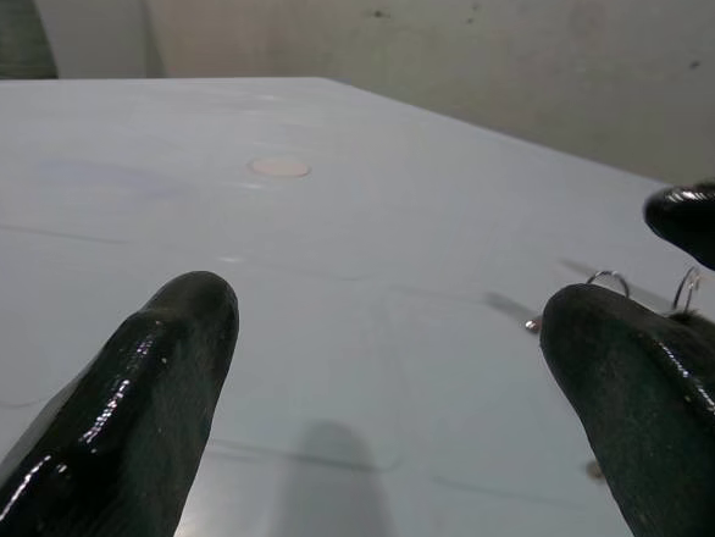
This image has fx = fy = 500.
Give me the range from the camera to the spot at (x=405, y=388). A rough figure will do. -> 18 centimeters.
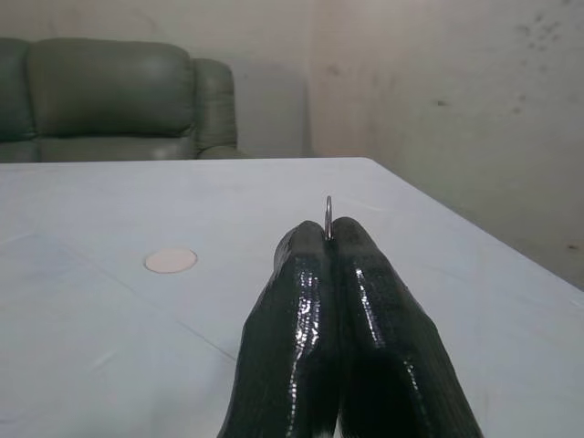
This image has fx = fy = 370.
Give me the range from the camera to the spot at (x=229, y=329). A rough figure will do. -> 28 centimeters.
